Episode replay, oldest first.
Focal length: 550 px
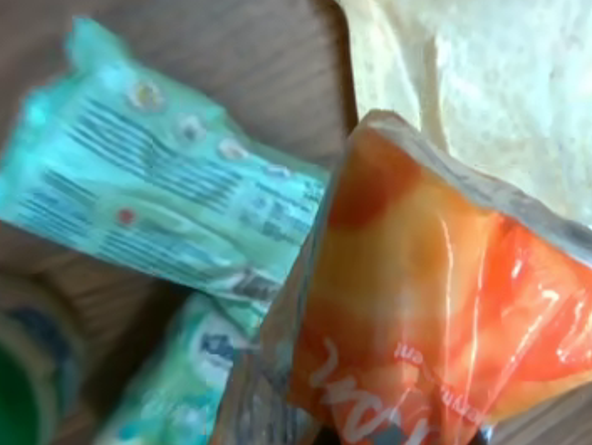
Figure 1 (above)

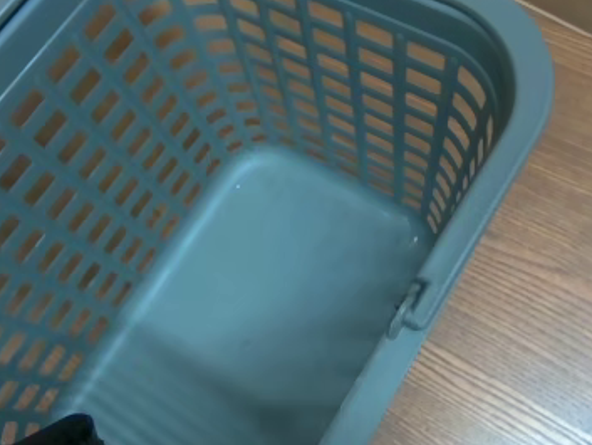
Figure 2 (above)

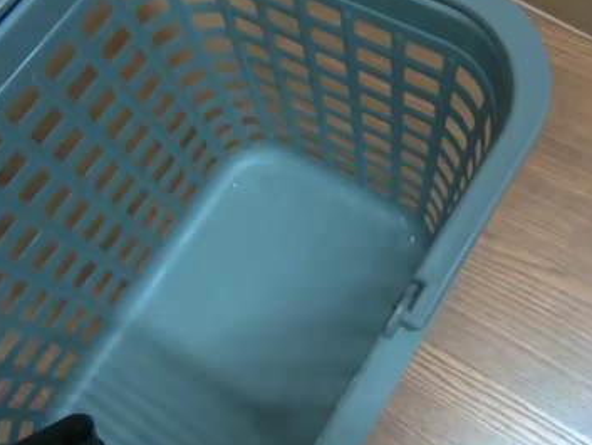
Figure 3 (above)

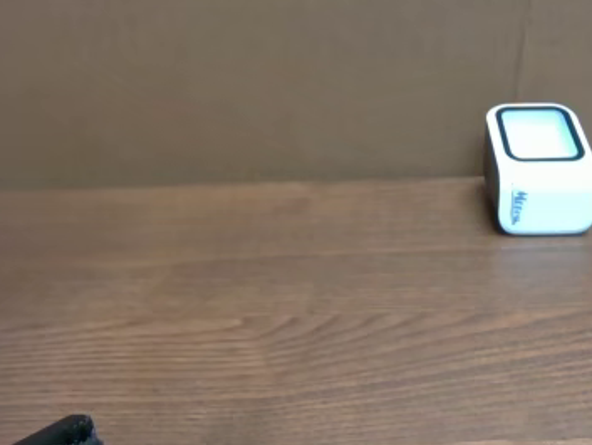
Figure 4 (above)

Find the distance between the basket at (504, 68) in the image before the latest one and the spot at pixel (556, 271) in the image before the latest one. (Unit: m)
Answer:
0.322
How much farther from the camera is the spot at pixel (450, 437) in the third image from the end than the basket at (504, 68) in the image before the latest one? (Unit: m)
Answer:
0.227
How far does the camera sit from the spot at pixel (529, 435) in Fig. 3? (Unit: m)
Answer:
0.432
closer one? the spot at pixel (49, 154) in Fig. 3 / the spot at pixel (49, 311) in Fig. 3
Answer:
spot at pixel (49, 154) in Fig. 3
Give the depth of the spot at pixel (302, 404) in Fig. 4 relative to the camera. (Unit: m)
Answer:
0.323
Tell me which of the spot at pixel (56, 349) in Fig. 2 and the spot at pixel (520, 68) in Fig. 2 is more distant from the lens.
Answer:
spot at pixel (56, 349) in Fig. 2
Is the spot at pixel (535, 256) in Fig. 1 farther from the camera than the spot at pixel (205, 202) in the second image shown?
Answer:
No.
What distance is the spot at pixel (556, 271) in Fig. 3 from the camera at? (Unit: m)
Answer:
0.479
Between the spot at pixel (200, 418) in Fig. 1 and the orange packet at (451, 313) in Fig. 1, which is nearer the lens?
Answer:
orange packet at (451, 313) in Fig. 1
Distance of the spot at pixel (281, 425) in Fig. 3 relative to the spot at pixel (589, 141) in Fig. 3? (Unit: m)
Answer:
0.402
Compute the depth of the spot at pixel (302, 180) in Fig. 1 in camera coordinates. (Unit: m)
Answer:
0.211
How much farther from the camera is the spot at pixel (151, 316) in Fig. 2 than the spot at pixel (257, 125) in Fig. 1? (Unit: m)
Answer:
0.255
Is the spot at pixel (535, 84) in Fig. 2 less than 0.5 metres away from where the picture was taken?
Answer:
Yes.
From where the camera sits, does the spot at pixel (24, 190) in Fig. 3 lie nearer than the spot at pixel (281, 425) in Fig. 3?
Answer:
Yes.
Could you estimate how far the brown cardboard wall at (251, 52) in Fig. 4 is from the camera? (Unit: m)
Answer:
0.591
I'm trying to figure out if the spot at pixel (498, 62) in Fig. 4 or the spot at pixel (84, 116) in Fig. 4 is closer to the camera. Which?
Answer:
spot at pixel (498, 62) in Fig. 4
